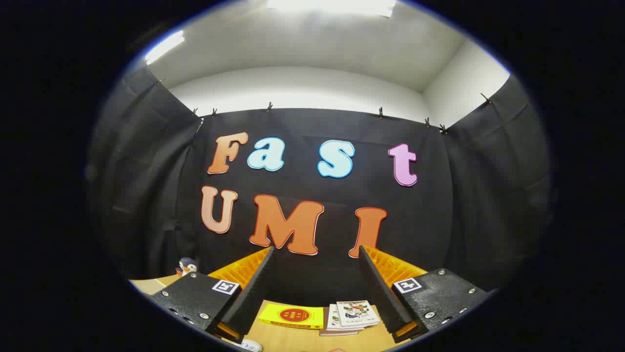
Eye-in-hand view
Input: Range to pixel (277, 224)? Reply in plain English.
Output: Seen from the camera, pixel (277, 224) lies at a depth of 0.737 meters.
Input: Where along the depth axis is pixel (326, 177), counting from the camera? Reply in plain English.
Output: Pixel (326, 177) sits 0.792 meters from the camera.
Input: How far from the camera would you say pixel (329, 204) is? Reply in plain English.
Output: Pixel (329, 204) sits 0.751 meters from the camera.
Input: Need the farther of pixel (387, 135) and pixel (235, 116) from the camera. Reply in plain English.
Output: Looking at pixel (387, 135) and pixel (235, 116), the one further back is pixel (235, 116).
